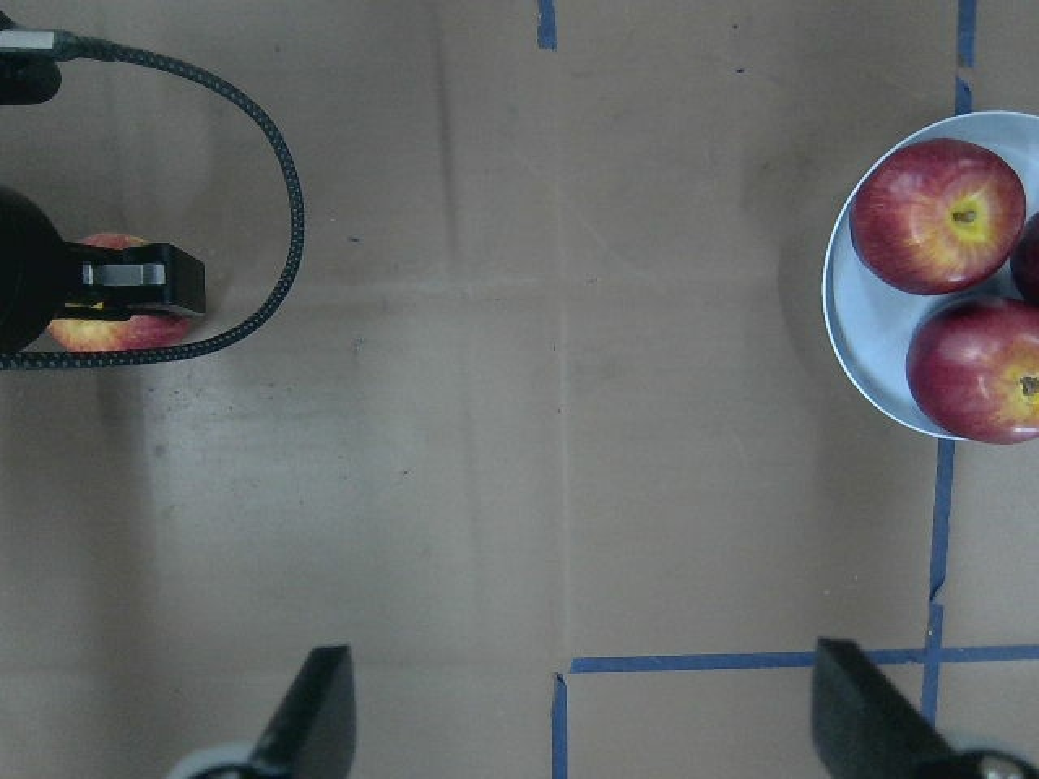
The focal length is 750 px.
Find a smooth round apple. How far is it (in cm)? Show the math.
Location: (939, 210)
Endpoints: (883, 161), (993, 272)
Size in the image = sqrt((993 - 883)**2 + (272 - 161)**2) = 156 px
Real size ~ 7.7 cm
Depth = focal length * real size / size in the image = 750 * 7.7 / 156 = 37.0 cm
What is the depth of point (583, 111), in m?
0.426
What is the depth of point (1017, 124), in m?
0.408
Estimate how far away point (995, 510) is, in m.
0.462
